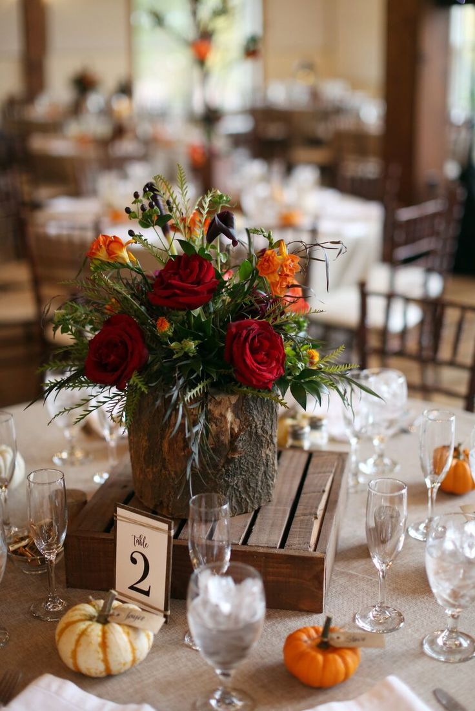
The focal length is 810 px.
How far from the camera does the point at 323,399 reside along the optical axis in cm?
192

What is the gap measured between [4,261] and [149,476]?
4920 mm

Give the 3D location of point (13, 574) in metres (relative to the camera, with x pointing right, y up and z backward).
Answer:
(-0.36, -0.35, -1.31)

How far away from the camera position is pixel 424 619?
1172 mm

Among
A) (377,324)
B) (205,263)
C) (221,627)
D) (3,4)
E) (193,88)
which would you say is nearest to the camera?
(221,627)

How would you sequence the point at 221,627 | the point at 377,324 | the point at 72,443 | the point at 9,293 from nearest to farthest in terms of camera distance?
the point at 221,627
the point at 72,443
the point at 377,324
the point at 9,293

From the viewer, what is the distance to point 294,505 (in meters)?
1.33

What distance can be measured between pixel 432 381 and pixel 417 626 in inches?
114

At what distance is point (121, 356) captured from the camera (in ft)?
3.73

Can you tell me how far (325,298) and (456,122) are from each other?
5.07 metres

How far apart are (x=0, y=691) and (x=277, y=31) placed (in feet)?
45.7

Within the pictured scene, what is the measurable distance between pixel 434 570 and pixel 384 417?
66cm

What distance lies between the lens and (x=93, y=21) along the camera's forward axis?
12.7 m

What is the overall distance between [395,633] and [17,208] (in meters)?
4.24

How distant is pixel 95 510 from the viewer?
1320mm

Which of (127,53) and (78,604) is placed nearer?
(78,604)

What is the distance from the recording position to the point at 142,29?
13.1 meters

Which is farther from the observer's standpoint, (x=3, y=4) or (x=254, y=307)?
(x=3, y=4)

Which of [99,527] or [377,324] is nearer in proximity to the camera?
[99,527]

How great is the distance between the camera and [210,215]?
1.33 metres

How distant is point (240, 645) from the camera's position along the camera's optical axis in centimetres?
87

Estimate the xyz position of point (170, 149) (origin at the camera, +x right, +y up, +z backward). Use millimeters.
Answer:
(-576, 1775, -7027)

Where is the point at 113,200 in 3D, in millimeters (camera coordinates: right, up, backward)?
(-637, 794, -4180)
